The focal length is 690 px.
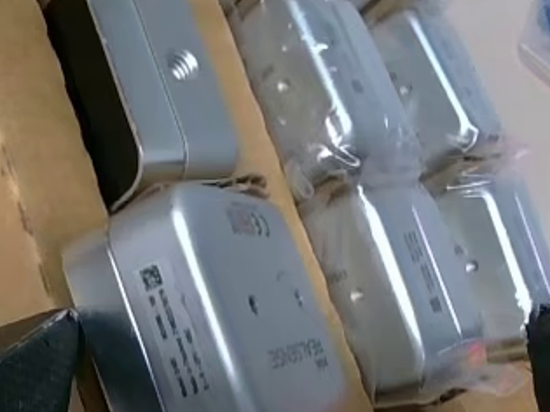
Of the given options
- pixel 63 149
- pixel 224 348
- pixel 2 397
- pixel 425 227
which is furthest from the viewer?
pixel 425 227

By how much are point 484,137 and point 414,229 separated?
46 millimetres

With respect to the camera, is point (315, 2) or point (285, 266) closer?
point (285, 266)

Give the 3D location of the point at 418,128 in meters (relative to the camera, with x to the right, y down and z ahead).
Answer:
(0.037, -0.020, 0.186)

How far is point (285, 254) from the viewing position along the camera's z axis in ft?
0.365

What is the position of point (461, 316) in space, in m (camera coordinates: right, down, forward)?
(0.040, 0.024, 0.149)

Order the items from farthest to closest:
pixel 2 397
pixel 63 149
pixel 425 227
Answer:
pixel 425 227 > pixel 63 149 > pixel 2 397

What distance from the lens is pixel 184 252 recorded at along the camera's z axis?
0.094 metres

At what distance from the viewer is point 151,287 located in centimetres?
9.5

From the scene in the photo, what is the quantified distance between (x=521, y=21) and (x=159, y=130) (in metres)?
0.294

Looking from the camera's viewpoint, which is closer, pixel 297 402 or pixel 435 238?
pixel 297 402

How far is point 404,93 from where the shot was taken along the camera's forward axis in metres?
0.188

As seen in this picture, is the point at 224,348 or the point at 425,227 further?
the point at 425,227

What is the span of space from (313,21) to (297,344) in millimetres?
82

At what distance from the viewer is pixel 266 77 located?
152 mm

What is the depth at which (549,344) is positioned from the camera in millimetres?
93

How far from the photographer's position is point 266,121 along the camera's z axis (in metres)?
0.151

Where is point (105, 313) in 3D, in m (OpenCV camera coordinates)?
(-0.025, 0.016, 0.098)

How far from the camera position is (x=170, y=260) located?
95mm

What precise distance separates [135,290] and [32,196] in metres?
0.026

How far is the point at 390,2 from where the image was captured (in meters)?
0.192

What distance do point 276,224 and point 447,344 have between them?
0.053 meters
